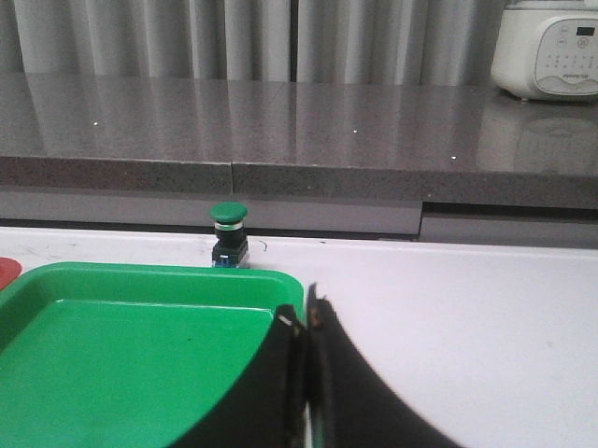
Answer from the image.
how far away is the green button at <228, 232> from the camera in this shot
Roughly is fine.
About 450 mm.
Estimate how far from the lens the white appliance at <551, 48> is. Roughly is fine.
About 814 mm.
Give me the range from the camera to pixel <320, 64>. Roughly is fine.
About 1120 mm.
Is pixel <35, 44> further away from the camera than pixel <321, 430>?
Yes.
